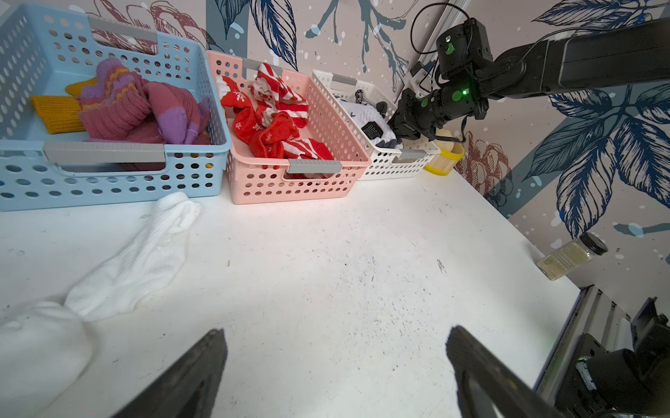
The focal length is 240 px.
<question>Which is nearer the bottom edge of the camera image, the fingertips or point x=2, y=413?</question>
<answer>Point x=2, y=413</answer>
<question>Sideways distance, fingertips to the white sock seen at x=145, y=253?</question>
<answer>178 millimetres to the left</answer>
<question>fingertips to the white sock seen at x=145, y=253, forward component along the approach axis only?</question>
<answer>Roughly 117 millimetres</answer>
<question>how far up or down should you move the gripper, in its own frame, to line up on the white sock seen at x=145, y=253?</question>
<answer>51 millimetres down</answer>
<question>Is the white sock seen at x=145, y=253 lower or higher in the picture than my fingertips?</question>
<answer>Higher</answer>
